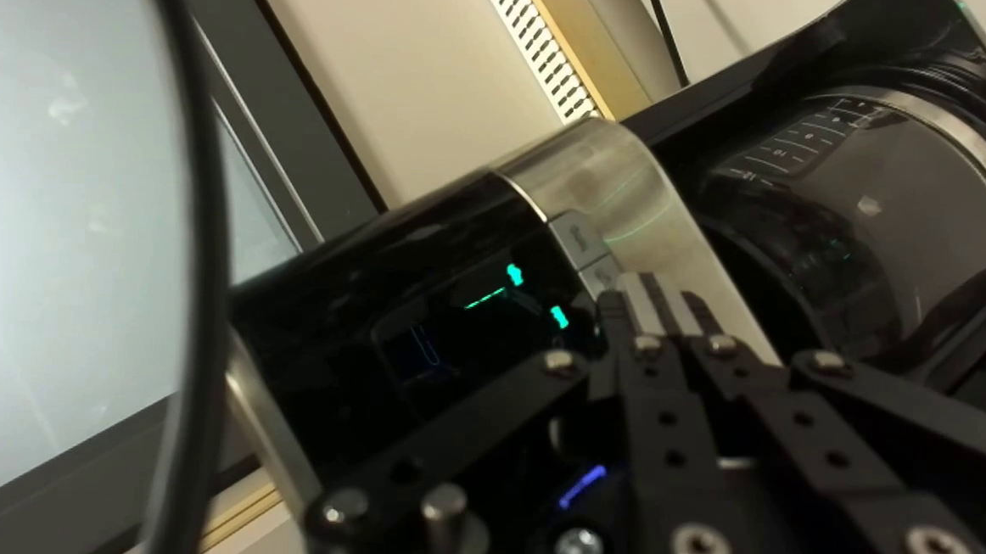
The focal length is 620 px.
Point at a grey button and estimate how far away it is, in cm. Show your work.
Position in the image: (584, 246)
Endpoints: (563, 213), (593, 261)
Size in pixels = √((593 − 563)² + (261 − 213)²) = 57 px
Actual size ≈ 1.6 cm
Distance = focal length × actual size ÷ size in pixels = 620 × 1.6 ÷ 57 = 17.4 cm
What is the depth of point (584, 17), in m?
0.626
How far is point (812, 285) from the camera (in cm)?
23.6
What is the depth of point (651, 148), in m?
0.276
